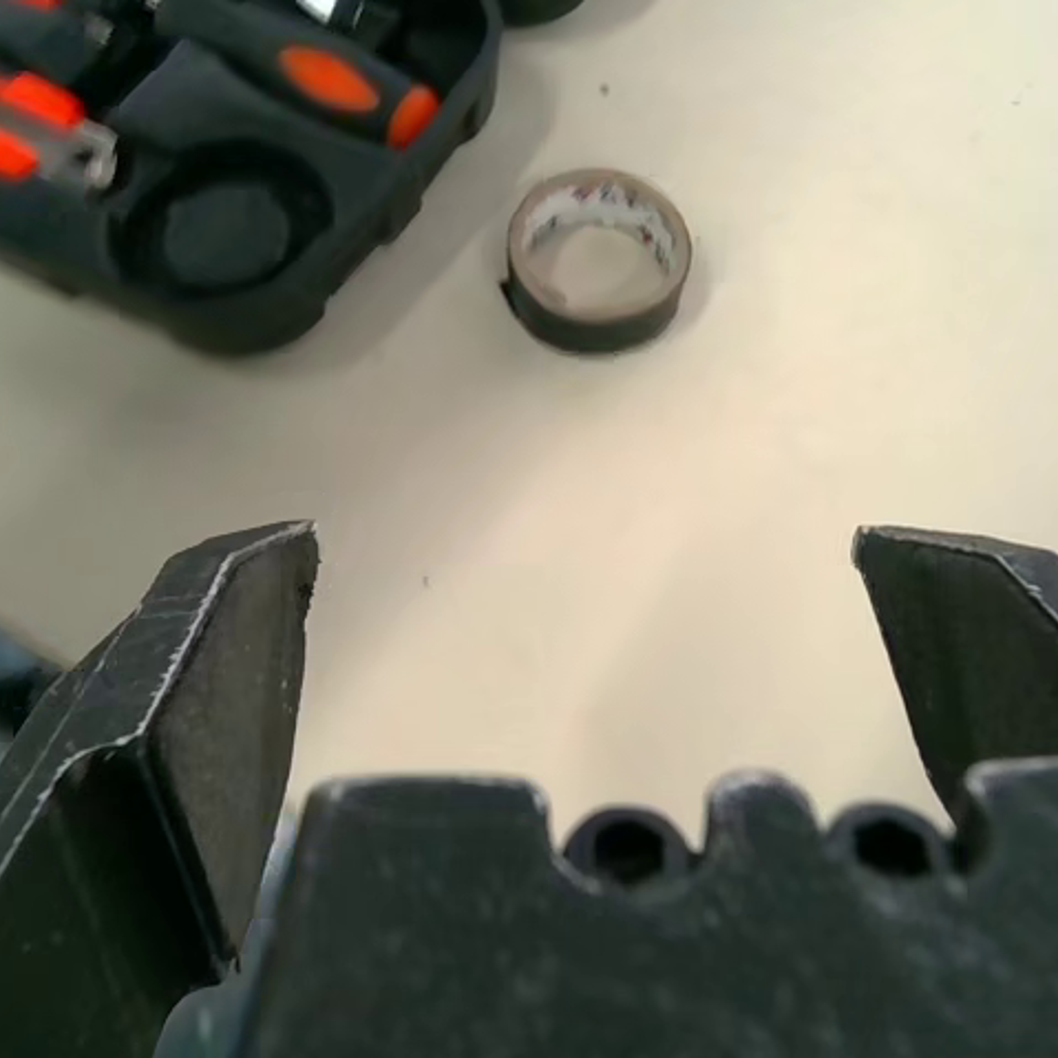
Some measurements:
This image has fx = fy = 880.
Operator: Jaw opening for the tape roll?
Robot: 50 mm
